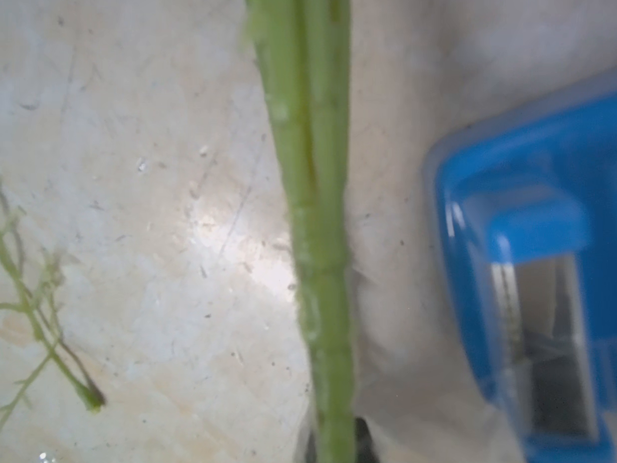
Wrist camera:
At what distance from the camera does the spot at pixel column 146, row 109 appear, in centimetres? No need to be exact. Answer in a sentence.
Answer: The camera is separated from the spot at pixel column 146, row 109 by 10cm.
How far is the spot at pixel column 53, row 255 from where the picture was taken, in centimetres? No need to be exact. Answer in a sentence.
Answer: The spot at pixel column 53, row 255 has a depth from the camera of 12cm.
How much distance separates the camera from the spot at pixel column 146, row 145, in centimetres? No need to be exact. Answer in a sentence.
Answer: The spot at pixel column 146, row 145 has a depth from the camera of 10cm.
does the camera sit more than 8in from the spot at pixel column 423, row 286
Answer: No
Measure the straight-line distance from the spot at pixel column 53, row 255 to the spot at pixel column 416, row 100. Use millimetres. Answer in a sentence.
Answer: The estimated distance from the spot at pixel column 416, row 100 to the spot at pixel column 53, row 255 is 126mm.
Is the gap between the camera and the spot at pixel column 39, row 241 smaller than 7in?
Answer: Yes
